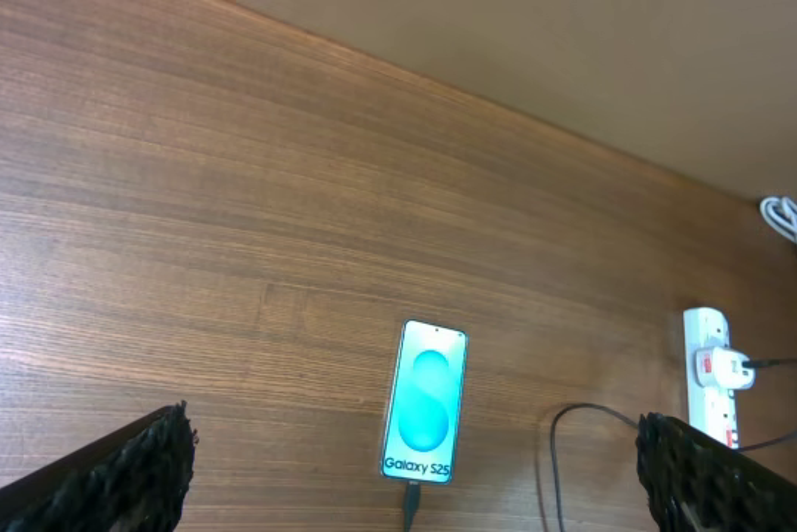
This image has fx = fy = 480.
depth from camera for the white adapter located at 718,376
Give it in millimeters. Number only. 568
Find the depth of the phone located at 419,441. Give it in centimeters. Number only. 44.9
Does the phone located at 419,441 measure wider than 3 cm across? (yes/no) yes
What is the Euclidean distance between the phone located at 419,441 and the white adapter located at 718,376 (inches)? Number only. 14.8
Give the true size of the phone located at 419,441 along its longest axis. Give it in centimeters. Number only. 14.4
